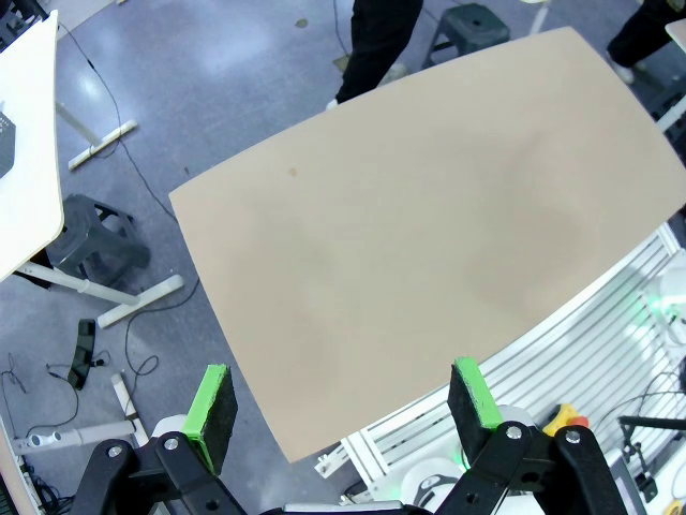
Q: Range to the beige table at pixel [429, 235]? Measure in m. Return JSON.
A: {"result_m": 0.72}
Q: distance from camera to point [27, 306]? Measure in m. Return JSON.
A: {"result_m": 1.65}
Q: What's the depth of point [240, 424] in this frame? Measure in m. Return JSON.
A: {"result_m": 1.49}
